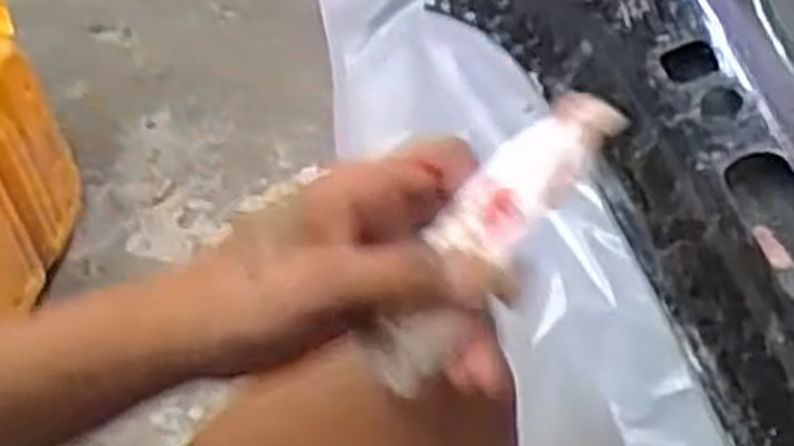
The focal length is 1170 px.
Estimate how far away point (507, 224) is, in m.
0.444
